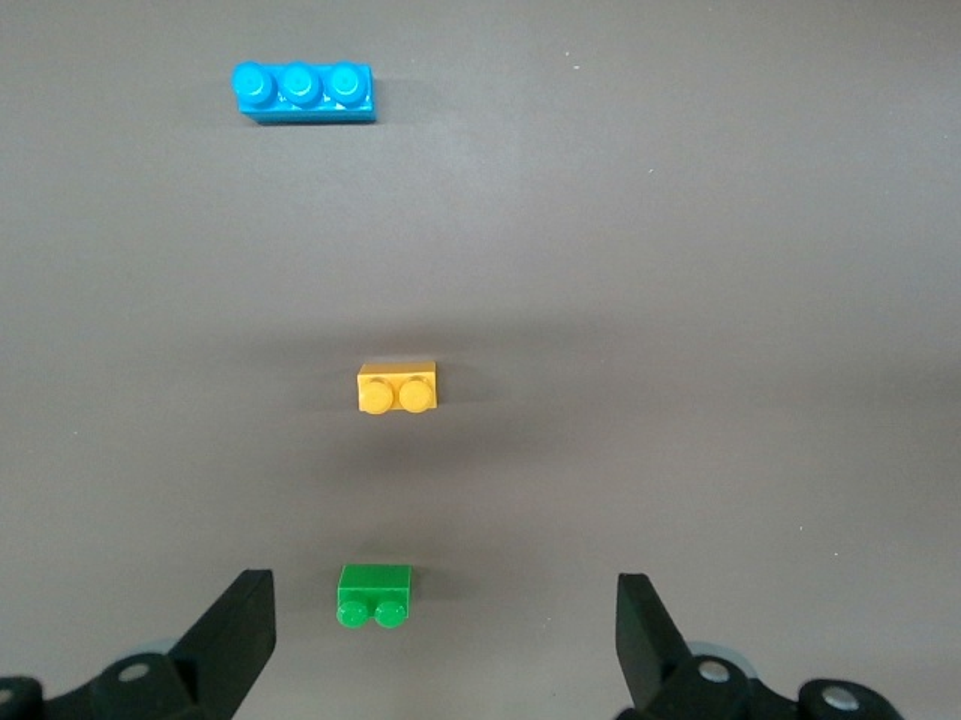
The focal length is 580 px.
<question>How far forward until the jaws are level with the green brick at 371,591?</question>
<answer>0.334 metres</answer>
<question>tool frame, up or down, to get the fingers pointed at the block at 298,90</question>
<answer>Up</answer>
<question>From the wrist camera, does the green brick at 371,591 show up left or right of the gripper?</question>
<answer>Left</answer>
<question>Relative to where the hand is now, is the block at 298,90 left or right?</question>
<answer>Left</answer>
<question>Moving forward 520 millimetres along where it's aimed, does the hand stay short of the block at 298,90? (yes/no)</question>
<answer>No</answer>
